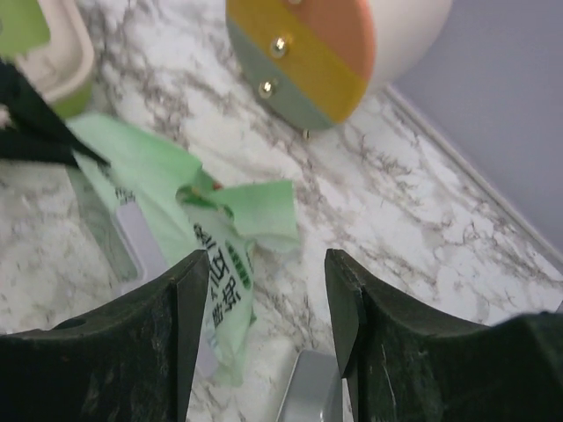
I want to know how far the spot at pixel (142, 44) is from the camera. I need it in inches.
The spot at pixel (142, 44) sits about 21.1 in away.
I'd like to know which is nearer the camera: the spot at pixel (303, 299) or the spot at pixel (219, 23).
Closer: the spot at pixel (303, 299)
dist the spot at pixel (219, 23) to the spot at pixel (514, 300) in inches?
approx 25.6 in
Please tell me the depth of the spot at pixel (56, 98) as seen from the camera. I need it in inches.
It's about 15.4 in away.
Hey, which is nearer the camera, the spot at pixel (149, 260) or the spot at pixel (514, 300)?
Going with the spot at pixel (149, 260).
